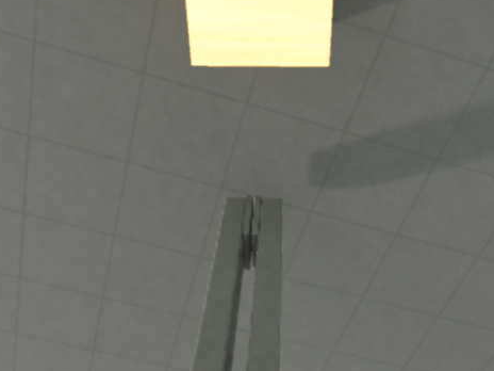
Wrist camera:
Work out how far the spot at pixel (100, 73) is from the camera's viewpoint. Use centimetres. The camera is separated from the spot at pixel (100, 73) by 15.3 centimetres.
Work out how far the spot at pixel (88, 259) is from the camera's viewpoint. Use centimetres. The camera is separated from the spot at pixel (88, 259) by 19.5 centimetres.
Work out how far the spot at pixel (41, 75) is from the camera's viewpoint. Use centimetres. The camera is separated from the spot at pixel (41, 75) by 15.5 centimetres.
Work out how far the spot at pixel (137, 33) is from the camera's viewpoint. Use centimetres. The camera is separated from the spot at pixel (137, 33) by 14.6 centimetres.
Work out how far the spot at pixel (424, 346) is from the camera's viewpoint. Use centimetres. The camera is separated from the spot at pixel (424, 346) by 20.8 centimetres.
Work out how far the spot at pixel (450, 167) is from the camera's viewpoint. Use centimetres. The camera is separated from the spot at pixel (450, 167) by 16.2 centimetres.
